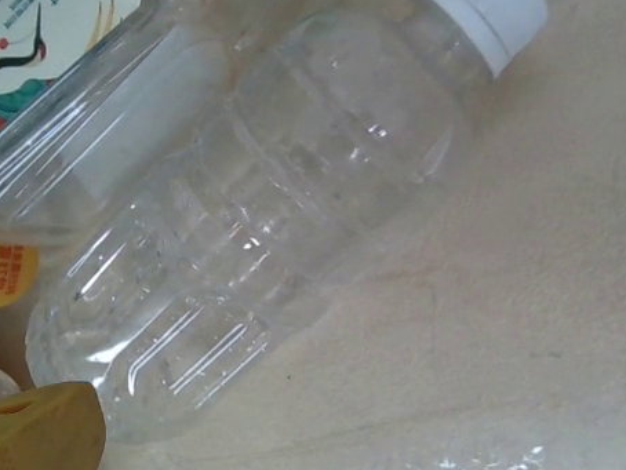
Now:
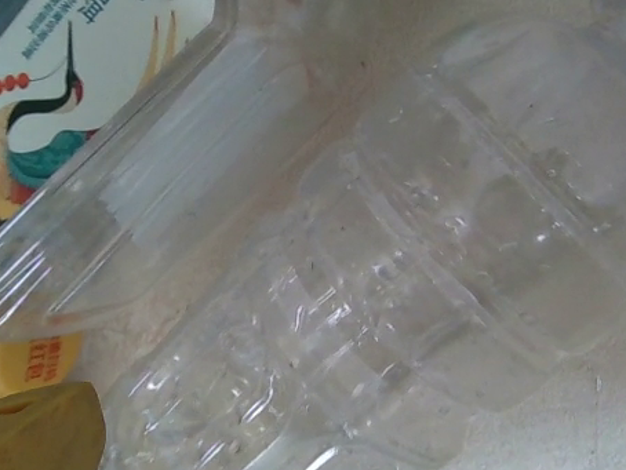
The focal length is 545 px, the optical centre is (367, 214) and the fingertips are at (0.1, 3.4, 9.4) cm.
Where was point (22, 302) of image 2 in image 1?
out of view
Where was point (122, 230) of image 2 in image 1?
[71, 158]
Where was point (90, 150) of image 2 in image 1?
[48, 94]
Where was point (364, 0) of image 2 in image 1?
out of view
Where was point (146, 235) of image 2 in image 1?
[89, 165]
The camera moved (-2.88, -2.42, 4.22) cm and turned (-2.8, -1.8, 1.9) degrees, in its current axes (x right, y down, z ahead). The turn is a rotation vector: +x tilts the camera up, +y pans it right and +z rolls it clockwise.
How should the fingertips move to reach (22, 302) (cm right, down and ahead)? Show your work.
In image 1: out of view, so can't triangulate
Estimated depth ≈ 11.2 cm
Right of the camera = (x − centre x) × depth ÷ focal length = (22 − 367) × 11.2 ÷ 545 = -7.1 cm
Down from the camera = (y − centre y) × depth ÷ focal length = (302 − 214) × 11.2 ÷ 545 = 1.8 cm
From the fingertips = (right, down, depth) − fingertips = (-7.1, 1.8, 11.2) − (0.1, 3.4, 9.4) = (-7.2, -1.6, 1.8) cm
Between the fingers? no
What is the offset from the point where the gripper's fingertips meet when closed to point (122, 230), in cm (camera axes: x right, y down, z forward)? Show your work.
In image 1: (71, 158)
Lens distortion: small
With the camera's turn undone = (71, 158) rotated by (2.8, 1.8, -1.9) degrees = (89, 142)
Disparity in y = 142 − 230 = -88 px
Pixels from centre = 142 − 214 = -72 px
Depth = (focal length × move down − pixels from centre × move ahead) ÷ disparity = (545 × (-2.42) − (-72) × 4.22) ÷ (-88) = (-1318.9 − (-303.84)) ÷ (-88) = -1015.06 ÷ (-88) = 11.5 cm
Right of the camera = (x − centre x) × depth ÷ focal length = (122 − 367) × 11.5 ÷ 545 = -5.2 cm
Down from the camera = (y − centre y) × depth ÷ focal length = (230 − 214) × 11.5 ÷ 545 = 0.3 cm
From the fingertips = (right, down, depth) − fingertips = (-5.2, 0.3, 11.5) − (0.1, 3.4, 9.4) = (-5.3, -3.1, 2.1) cm
Between the fingers? no
